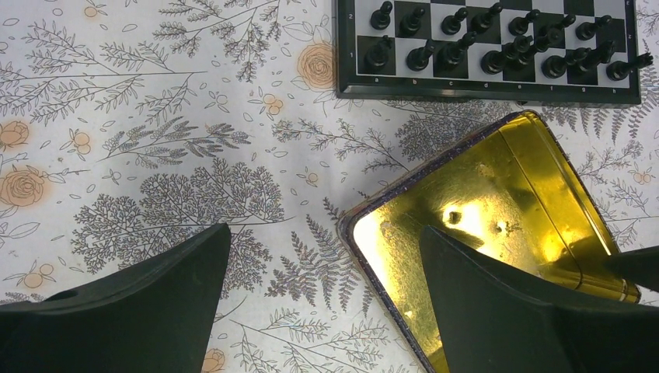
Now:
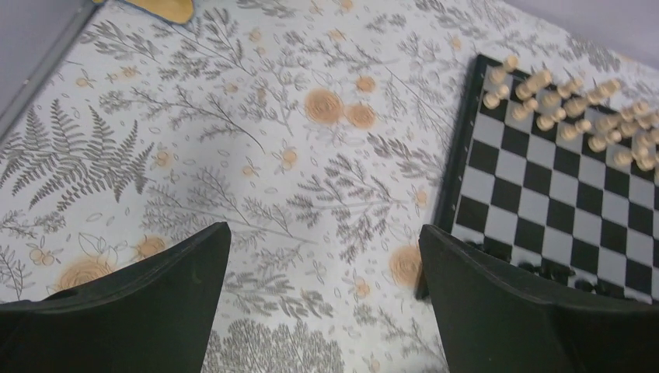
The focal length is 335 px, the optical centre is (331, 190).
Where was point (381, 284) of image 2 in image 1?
[294, 94]
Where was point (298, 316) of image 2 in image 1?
[212, 154]
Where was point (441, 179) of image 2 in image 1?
out of view
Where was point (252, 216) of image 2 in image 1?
[118, 64]
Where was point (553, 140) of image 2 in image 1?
out of view
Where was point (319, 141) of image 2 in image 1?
out of view
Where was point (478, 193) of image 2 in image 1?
out of view
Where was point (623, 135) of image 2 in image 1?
out of view
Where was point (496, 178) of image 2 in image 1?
out of view
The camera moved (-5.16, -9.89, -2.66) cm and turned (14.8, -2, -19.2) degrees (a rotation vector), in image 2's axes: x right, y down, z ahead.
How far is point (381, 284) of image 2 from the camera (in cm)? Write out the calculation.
Same point in image 1: (294, 94)
Lens distortion: small
Corrected for the turn = (294, 94) rotated by (-14.8, 2, 19.2) degrees = (325, 177)
Shift in y = 177 - 284 = -107 px
Pixels from centre = 177 - 190 = -13 px
Depth = (focal length * move down - pixels from centre * move ahead) / shift = (335 * (-9.89) - (-13) * (-2.66)) / (-107) = (-3313.15 - 34.58) / (-107) = -3347.73 / (-107) = 31.3 cm
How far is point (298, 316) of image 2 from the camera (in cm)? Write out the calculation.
Same point in image 1: (212, 154)
Lens distortion: small
Corrected for the turn = (212, 154) rotated by (-14.8, 2, 19.2) degrees = (230, 205)
Shift in y = 205 - 316 = -111 px
Pixels from centre = 205 - 190 = 15 px
Depth = (focal length * move down - pixels from centre * move ahead) / shift = (335 * (-9.89) - 15 * (-2.66)) / (-111) = (-3313.15 - (-39.9)) / (-111) = -3273.25 / (-111) = 29.5 cm
